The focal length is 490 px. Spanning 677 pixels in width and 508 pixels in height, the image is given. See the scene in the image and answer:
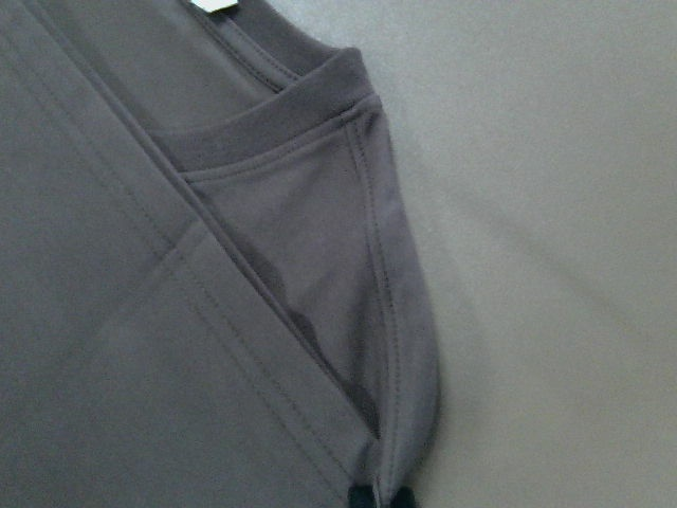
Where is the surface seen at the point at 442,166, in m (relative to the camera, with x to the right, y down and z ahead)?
(0.035, -0.029, 0.166)

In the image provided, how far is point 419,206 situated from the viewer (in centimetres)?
16.6

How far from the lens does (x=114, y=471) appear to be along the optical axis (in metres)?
0.167

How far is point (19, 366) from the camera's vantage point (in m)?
0.174

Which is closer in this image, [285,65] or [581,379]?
[581,379]

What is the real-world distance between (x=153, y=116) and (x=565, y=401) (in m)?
0.172

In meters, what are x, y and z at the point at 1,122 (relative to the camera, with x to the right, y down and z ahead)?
(-0.130, -0.050, 0.187)

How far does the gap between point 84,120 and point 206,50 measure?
0.053 meters

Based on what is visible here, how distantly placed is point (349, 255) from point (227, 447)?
76 mm

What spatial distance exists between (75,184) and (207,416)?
0.097 metres

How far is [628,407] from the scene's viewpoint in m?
0.151

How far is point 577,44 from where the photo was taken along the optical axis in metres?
0.167

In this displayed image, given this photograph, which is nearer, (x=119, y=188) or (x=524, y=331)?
(x=524, y=331)

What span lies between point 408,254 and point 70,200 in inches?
4.92

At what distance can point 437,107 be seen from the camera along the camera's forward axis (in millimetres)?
169

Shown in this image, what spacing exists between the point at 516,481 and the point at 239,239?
11.9 cm

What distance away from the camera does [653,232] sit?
156 millimetres

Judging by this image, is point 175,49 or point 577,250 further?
point 175,49

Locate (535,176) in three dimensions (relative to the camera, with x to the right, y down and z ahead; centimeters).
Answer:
(6.5, -2.5, 16.3)

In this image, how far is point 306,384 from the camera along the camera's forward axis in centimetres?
16.3

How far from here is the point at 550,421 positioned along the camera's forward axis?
0.153 m
